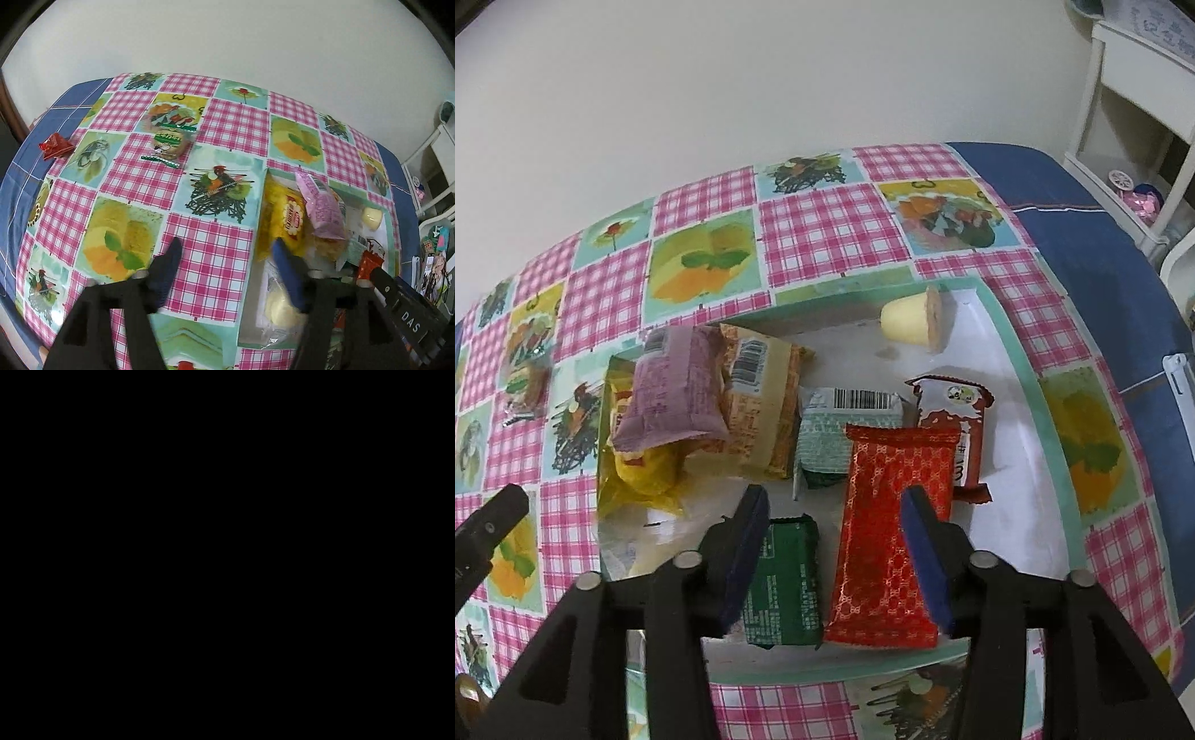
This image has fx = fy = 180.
Give me the depth of point x=237, y=256.
a. 141 millimeters b. 210 millimeters
=> b. 210 millimeters
Looking at this photo, what's the depth of the cookie packet at x=168, y=142?
a. 247 millimeters b. 47 millimeters c. 142 millimeters d. 82 millimeters
=> a. 247 millimeters
Which of the two, point x=172, y=221 or point x=237, y=113, is further from the camera?
a. point x=172, y=221 b. point x=237, y=113
=> b. point x=237, y=113
